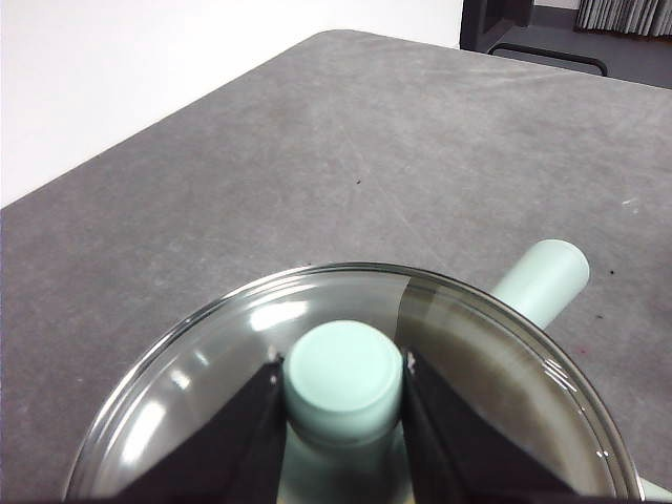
Prompt: What is the distance between the camera and the spot at pixel (428, 83)? Report lengths in centimeters.
Response: 64.5 centimeters

Prompt: I'd like to know how much farther the spot at pixel (633, 167) is than the spot at pixel (59, 343) from where the camera is. Report lengths in centimeters.
Response: 13.4 centimeters

Prompt: Judging from the image, how far is the spot at pixel (545, 197) from the spot at pixel (633, 167)? Report lengths in centimeters.
Response: 11.2 centimeters

Prompt: Which lies at the greater depth: the spot at pixel (545, 197) or the spot at pixel (425, 46)?
Response: The spot at pixel (425, 46)

Prompt: Estimate the distance that separates the spot at pixel (9, 322) and the spot at pixel (250, 238). Report lengths in centimeters.
Response: 19.6 centimeters

Prompt: So how far is the spot at pixel (428, 83) from the spot at pixel (59, 343)? Report lengths in centimeters.
Response: 52.7 centimeters

Prompt: Estimate depth: the spot at pixel (9, 322). Report lengths in centimeters.
Response: 37.0 centimeters

